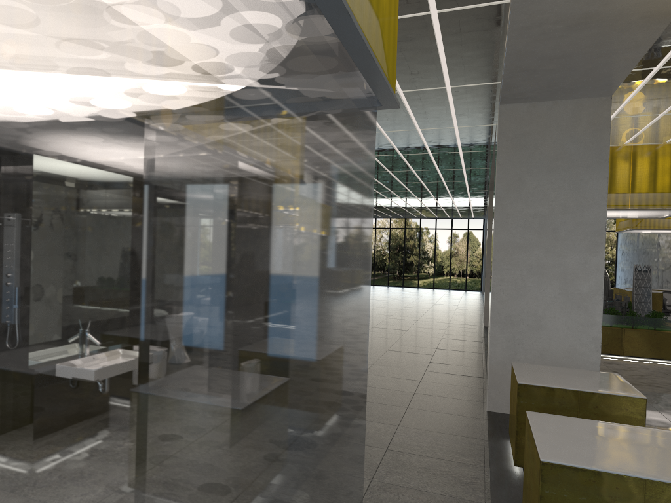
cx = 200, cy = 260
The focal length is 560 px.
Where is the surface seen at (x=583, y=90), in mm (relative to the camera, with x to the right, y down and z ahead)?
(6034, -2658, 8776)

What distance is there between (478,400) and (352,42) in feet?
30.9

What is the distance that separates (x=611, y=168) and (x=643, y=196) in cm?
107

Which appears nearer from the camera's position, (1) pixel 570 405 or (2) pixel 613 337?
(1) pixel 570 405

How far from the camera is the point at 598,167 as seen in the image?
9098 millimetres

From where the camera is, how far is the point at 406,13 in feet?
24.4

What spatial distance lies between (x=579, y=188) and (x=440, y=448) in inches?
197

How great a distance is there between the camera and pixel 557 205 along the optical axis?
9358mm

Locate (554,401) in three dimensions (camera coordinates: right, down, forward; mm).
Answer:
(4296, 1711, 6776)

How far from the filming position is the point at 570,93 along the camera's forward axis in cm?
897

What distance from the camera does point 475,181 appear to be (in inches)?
926

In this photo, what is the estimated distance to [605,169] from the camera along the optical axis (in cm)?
905

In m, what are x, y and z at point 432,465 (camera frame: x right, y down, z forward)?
(2.97, 2.64, 7.18)

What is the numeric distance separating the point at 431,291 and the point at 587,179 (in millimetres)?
35809

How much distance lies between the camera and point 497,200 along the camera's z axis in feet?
32.0

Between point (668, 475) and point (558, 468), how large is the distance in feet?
2.26

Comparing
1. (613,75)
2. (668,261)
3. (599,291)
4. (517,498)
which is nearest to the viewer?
(517,498)

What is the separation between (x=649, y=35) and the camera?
6.56 meters

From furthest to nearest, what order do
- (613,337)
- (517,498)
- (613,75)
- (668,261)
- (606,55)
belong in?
(668,261) → (613,337) → (613,75) → (606,55) → (517,498)

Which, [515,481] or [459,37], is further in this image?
[459,37]

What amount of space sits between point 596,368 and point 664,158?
9.45 meters

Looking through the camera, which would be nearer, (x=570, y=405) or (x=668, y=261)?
(x=570, y=405)

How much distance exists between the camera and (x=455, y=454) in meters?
7.61
